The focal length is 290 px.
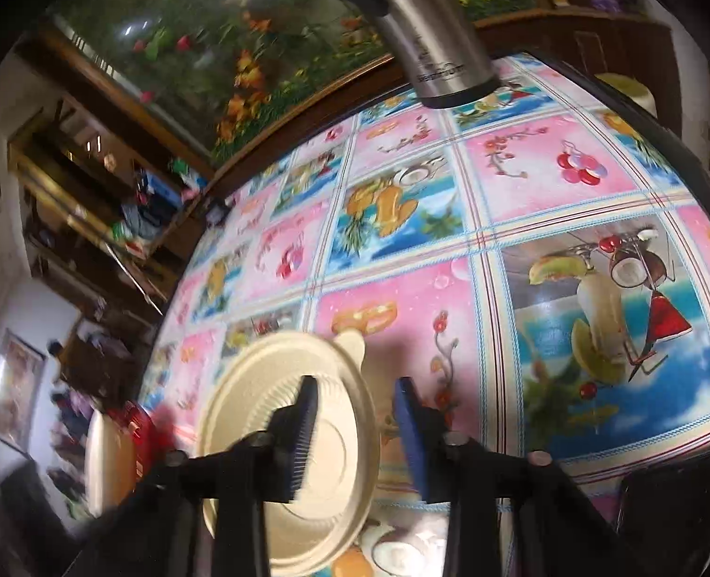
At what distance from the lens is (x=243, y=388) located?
0.181 metres

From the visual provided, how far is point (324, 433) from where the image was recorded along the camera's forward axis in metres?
0.161

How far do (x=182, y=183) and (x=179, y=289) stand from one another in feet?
4.037

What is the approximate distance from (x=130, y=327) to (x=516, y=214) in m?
4.272

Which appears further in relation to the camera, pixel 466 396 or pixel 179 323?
pixel 179 323

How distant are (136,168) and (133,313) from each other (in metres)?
2.204

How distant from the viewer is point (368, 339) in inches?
7.56

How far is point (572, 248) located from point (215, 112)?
1533 mm

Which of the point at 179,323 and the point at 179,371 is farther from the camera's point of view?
the point at 179,323

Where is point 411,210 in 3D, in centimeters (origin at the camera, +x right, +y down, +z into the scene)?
(4.8, -6.7, 23.7)

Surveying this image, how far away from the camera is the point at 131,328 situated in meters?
3.037

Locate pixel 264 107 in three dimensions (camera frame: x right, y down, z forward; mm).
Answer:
(-408, -835, 1091)

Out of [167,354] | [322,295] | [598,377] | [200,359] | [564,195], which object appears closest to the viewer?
[598,377]

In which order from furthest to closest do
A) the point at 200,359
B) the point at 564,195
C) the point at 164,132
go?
the point at 164,132 > the point at 200,359 > the point at 564,195

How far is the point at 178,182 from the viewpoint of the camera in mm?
1390

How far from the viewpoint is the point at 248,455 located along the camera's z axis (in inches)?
2.63

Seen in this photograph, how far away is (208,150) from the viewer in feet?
4.271

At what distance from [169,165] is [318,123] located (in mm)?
893

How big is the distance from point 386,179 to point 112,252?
2487 millimetres

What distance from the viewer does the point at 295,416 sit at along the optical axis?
0.298ft

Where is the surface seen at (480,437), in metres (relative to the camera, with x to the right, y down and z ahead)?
(0.062, 0.072, 0.118)

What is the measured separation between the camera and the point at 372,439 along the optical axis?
0.357 ft
